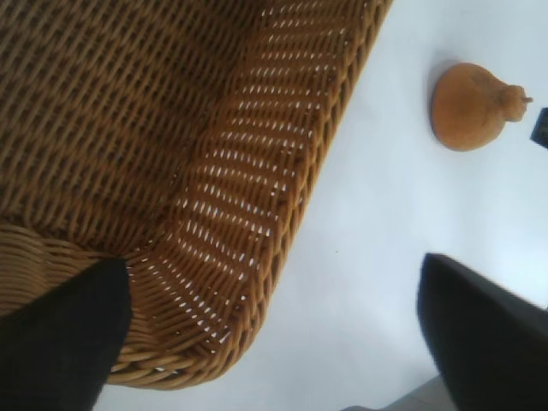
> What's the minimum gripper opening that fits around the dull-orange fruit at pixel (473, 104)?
approx. 0.069 m
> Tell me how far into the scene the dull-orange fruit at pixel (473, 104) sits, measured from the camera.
approx. 0.382 m
